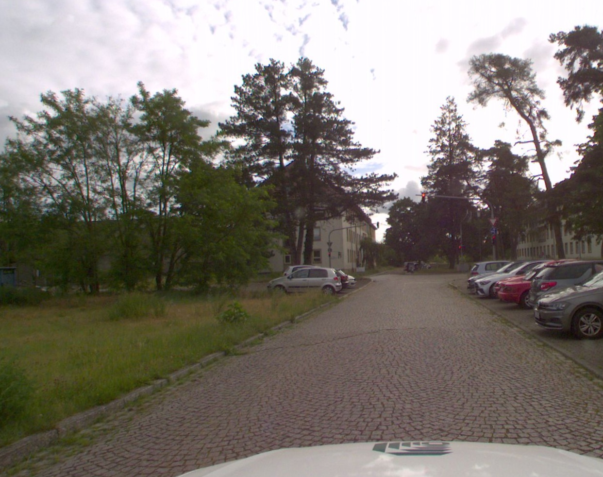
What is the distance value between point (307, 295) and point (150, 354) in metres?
13.3

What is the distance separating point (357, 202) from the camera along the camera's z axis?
41.7 m

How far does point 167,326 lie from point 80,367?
5665mm

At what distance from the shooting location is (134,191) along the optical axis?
26.9 metres

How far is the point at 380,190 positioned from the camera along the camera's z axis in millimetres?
42531

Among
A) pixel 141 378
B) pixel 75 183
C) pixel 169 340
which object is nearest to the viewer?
pixel 141 378

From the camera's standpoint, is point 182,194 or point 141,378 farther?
point 182,194

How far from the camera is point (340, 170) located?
159ft

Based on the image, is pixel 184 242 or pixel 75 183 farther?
pixel 75 183

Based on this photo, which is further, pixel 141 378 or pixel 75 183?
pixel 75 183

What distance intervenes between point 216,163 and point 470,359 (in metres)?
19.2

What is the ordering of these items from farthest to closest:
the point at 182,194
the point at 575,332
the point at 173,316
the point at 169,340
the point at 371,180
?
1. the point at 371,180
2. the point at 182,194
3. the point at 173,316
4. the point at 169,340
5. the point at 575,332

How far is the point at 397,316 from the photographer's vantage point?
12.6 meters

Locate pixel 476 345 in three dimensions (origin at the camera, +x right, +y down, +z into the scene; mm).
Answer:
(3125, 1871, 7818)

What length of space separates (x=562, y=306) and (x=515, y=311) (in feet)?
16.3

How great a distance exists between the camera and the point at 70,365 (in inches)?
322

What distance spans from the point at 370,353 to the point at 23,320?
45.3 ft

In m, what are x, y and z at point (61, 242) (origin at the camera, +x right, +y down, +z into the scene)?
(-10.58, 0.26, 24.83)

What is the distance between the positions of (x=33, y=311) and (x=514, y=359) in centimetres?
1857

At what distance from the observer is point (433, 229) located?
6277 centimetres

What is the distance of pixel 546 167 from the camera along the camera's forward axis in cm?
3876

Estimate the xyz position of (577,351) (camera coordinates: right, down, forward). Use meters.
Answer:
(4.53, 1.82, 6.87)

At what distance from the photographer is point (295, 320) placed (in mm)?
14090
